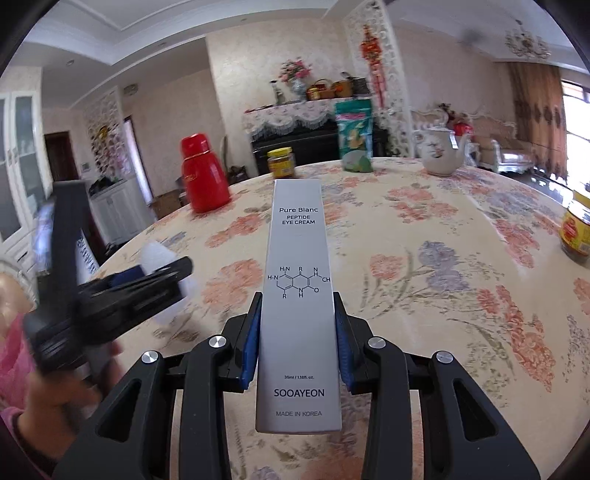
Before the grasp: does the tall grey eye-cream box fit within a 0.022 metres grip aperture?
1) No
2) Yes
1
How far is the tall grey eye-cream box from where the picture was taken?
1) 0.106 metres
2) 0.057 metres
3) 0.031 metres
1
